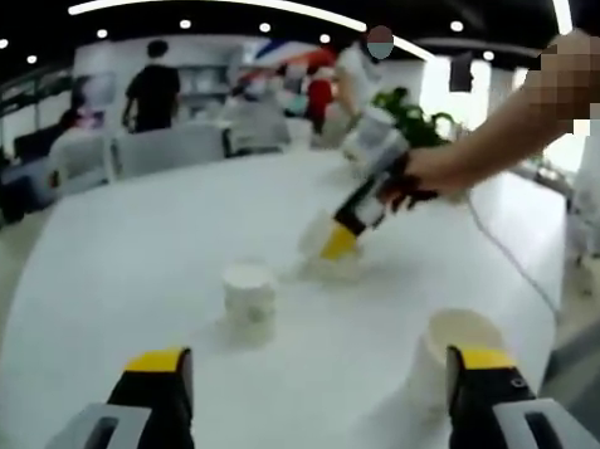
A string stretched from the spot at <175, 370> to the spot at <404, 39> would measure 5784 millimeters.
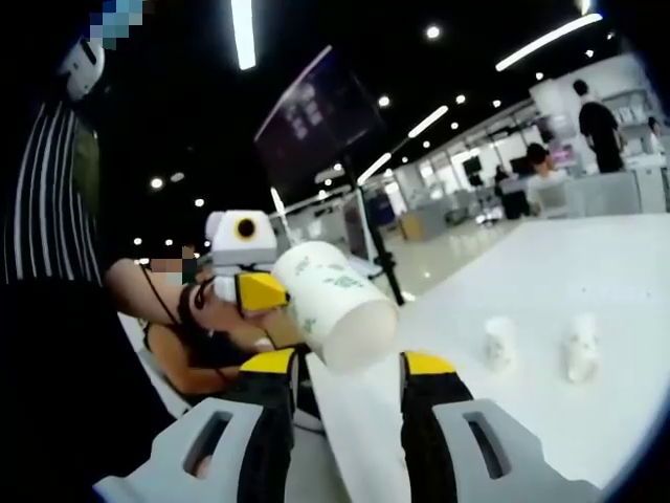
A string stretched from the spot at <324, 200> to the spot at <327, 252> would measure 5444 millimeters.
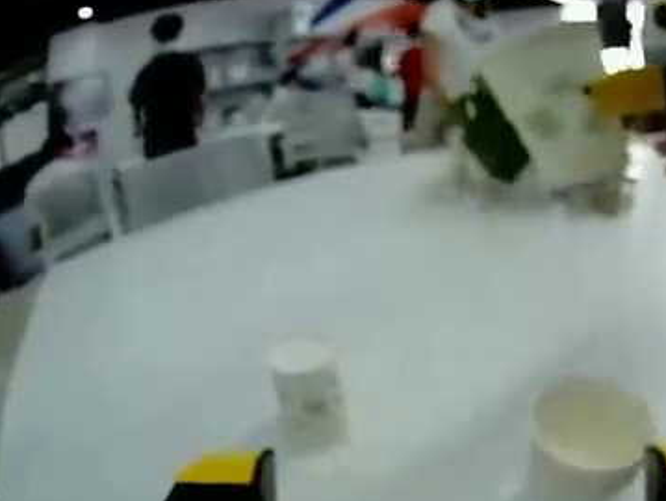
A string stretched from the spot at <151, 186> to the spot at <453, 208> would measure 827 millimeters.
